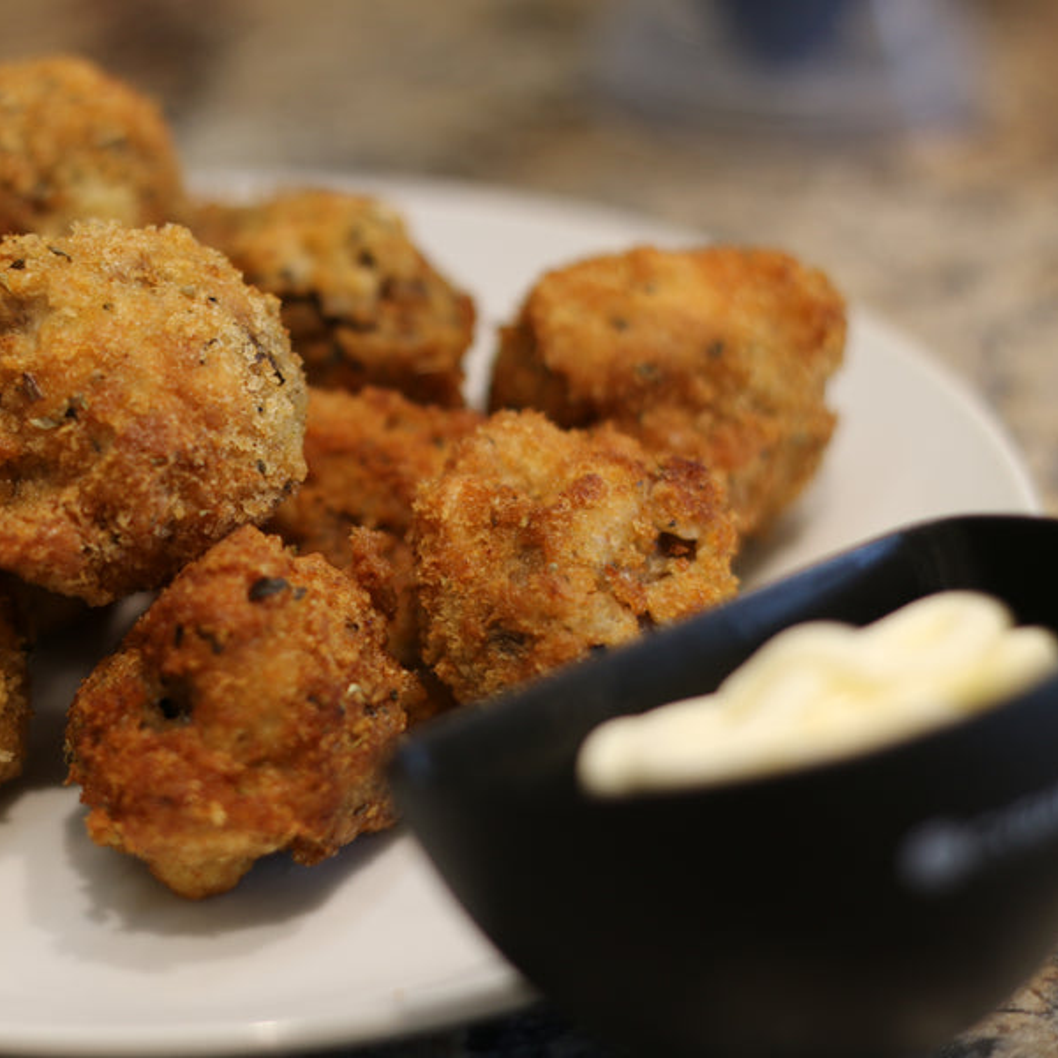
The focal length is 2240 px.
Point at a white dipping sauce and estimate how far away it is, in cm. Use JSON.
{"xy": [826, 697], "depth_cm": 20.7}
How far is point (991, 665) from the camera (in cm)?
20.8
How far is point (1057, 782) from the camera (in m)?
0.20
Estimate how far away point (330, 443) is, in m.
0.29
